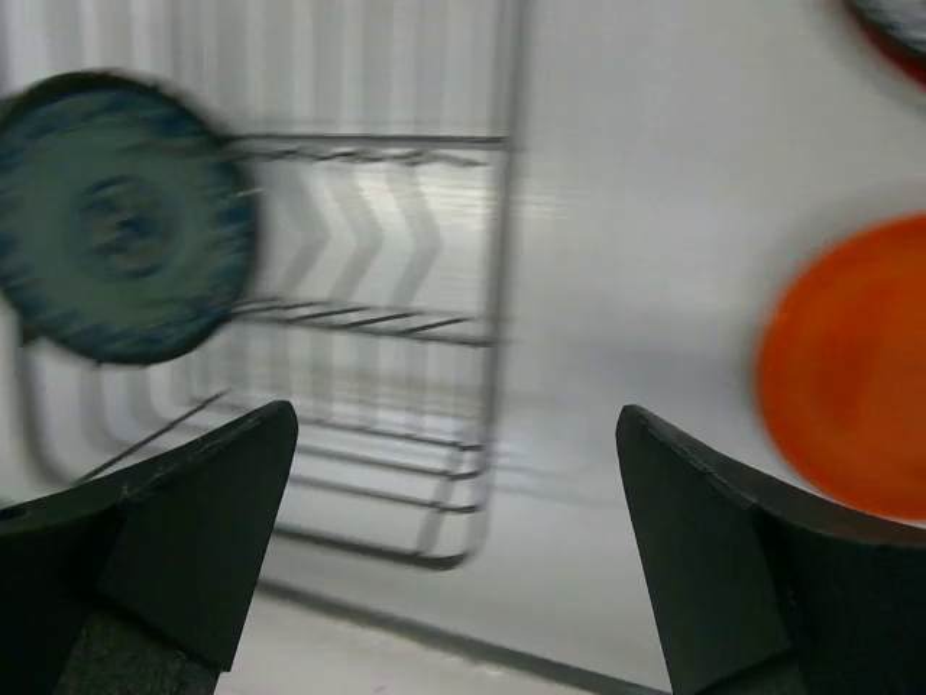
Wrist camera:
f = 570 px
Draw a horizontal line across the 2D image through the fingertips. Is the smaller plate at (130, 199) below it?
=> No.
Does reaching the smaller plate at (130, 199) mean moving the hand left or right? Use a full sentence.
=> To grasp the smaller plate at (130, 199), the jaws have to slide left.
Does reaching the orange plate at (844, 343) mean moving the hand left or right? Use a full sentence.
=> To grasp the orange plate at (844, 343), the jaws have to slide right.
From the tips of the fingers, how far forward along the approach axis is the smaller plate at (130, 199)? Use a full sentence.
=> Depth-wise, along the approach, the smaller plate at (130, 199) lies in front of the fingers by 6.7 inches.
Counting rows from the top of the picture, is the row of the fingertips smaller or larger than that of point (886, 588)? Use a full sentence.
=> The row number is smaller for the fingertips.
